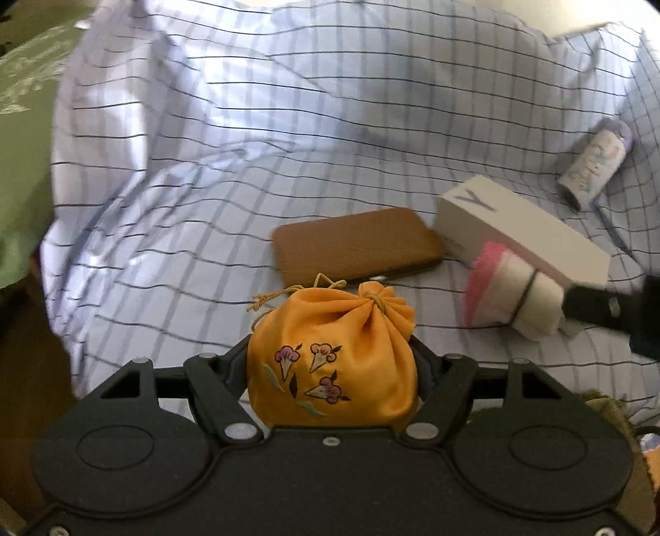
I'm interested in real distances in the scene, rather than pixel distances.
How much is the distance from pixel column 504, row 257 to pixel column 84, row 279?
36.7 centimetres.
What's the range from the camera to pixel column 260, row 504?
4.0 centimetres.
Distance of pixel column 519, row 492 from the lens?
3.6 centimetres.
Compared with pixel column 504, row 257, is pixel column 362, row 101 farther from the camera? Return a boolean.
True
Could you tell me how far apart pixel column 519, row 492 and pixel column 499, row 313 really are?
16.8 centimetres.
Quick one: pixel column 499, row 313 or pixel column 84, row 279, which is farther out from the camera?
Pixel column 84, row 279.
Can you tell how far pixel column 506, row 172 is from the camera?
42.8 centimetres.
